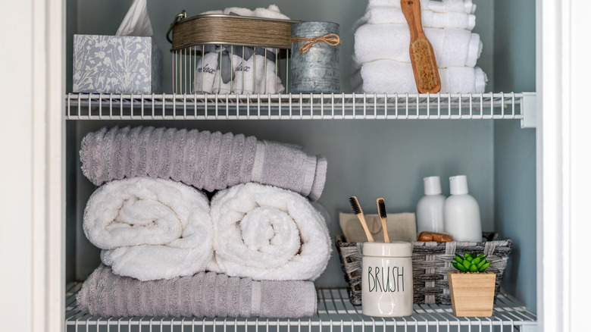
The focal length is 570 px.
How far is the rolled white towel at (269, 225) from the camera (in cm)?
101.2
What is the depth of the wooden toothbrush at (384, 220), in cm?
101.6
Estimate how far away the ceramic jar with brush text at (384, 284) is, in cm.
97.2
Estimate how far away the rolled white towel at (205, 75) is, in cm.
106.3
